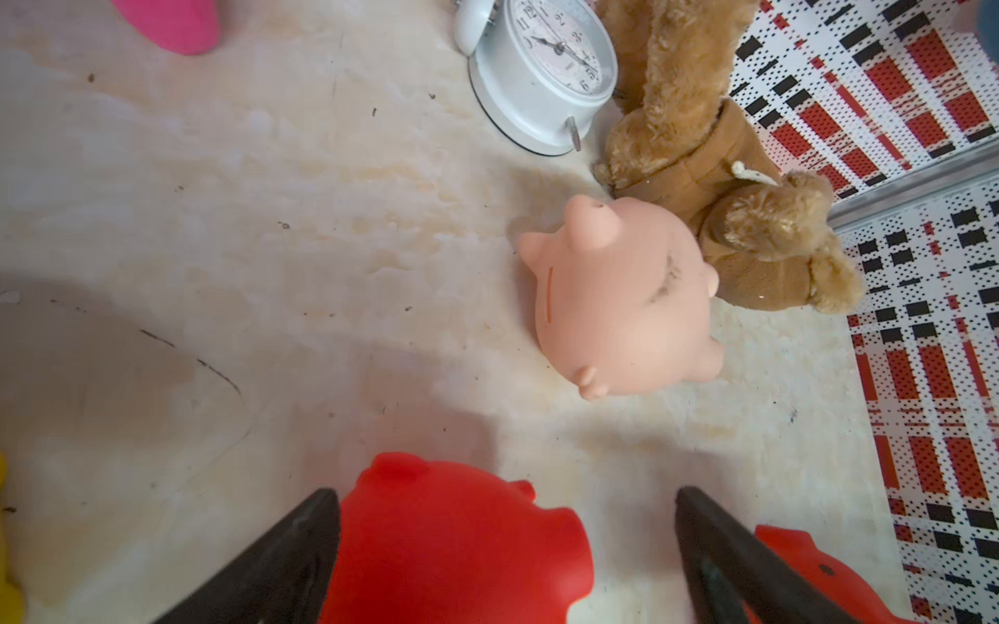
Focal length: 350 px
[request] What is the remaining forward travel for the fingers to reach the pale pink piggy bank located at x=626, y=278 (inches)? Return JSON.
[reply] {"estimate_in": 4.2}
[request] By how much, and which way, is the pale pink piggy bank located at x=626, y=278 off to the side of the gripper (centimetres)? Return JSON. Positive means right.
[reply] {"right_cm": 6.3}
